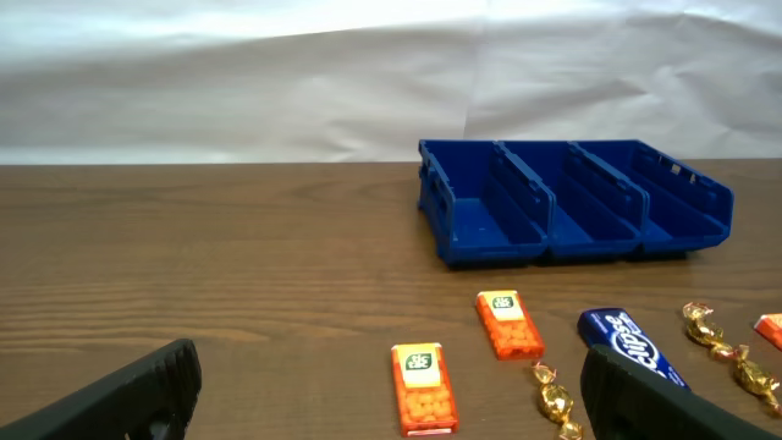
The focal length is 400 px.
Question: to reach the gold-wrapped candy at x=555, y=401 the gripper should move how much each direction in its frame
Measure in cm. Round it. Number only. Use signs: + is left and up and forward.
Answer: -11, -15, +12

Question: At what distance from the camera does the blue plastic three-compartment tray at x=579, y=199 appear? Measure in cm. Round it. Number only.
Answer: 47

Question: Should the hand be moved left or right to match up with the blue plastic three-compartment tray at x=579, y=199?
Answer: right

Question: If the gripper were to line up with the orange plastic mint box at x=424, y=395, would it shift left or right?
Answer: right

Question: Give me the depth of the orange plastic mint box at x=424, y=395. Measure in cm. Round it. Number only.
Answer: 27

